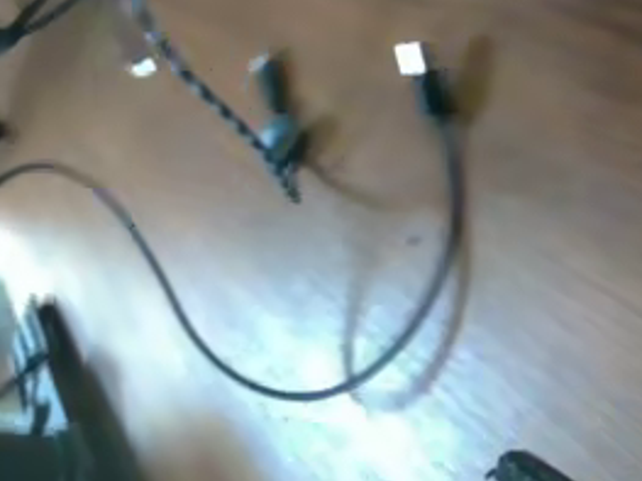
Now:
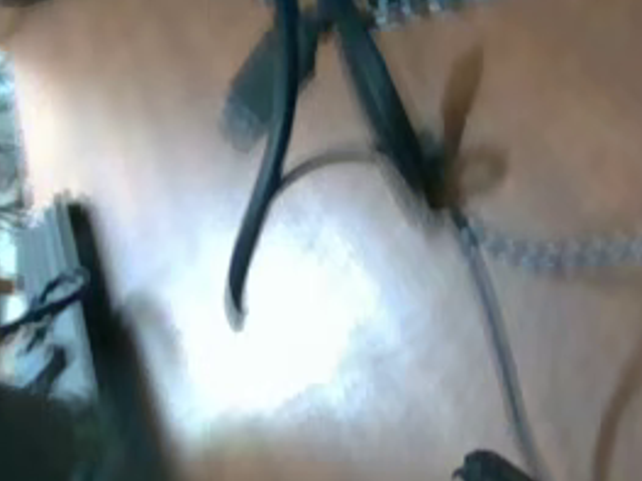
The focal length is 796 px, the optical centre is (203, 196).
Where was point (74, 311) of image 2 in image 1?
[46, 369]
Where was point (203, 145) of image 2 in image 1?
[113, 224]
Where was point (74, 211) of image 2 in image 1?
[43, 308]
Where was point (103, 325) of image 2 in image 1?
[70, 375]
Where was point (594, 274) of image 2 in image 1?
[321, 199]
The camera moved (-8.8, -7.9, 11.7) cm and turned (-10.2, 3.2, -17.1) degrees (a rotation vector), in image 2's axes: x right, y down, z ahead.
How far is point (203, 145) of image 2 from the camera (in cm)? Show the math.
In image 1: (113, 224)
Lens distortion: small
Without the rotation = (113, 224) rotated by (10.2, -3.2, 17.1) degrees = (84, 48)
Disparity in x = 84 - 203 = -119 px
Pixels from centre = 84 - 203 = -119 px
Depth = (focal length * move right - pixels from centre * move ahead) / disparity = (796 * (-8.8) - (-119) * 11.7) / (-119) = (-7004.8 - (-1392.3)) / (-119) = -5612.5 / (-119) = 47.2 cm
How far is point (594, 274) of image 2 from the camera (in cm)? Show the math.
In image 1: (321, 199)
Lens distortion: small
Without the rotation = (321, 199) rotated by (10.2, -3.2, 17.1) degrees = (293, 87)
Disparity in x = 293 - 594 = -301 px
Pixels from centre = 293 - 203 = 90 px
Depth = (focal length * move right - pixels from centre * move ahead) / disparity = (796 * (-8.8) - 90 * 11.7) / (-301) = (-7004.8 - 1053) / (-301) = -8057.8 / (-301) = 26.8 cm
